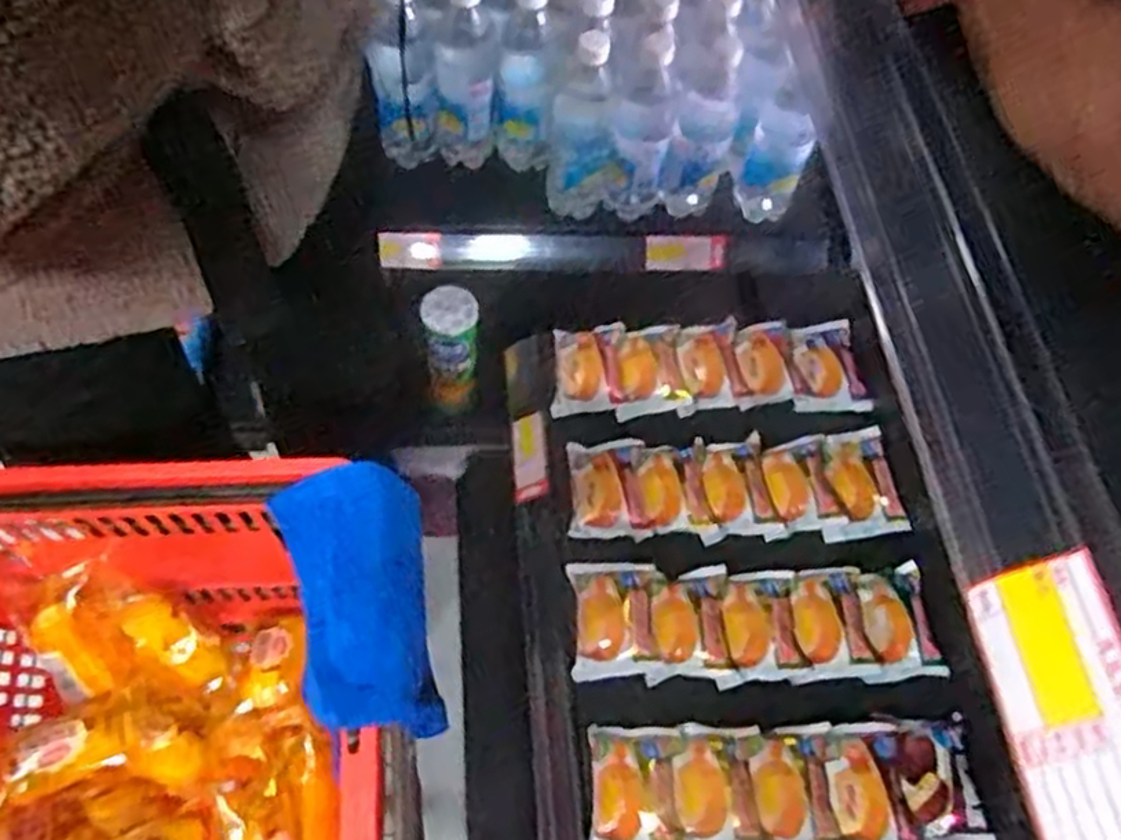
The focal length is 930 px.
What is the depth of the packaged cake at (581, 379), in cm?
95.5
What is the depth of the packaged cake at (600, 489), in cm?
88.8
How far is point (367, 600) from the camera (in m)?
0.514
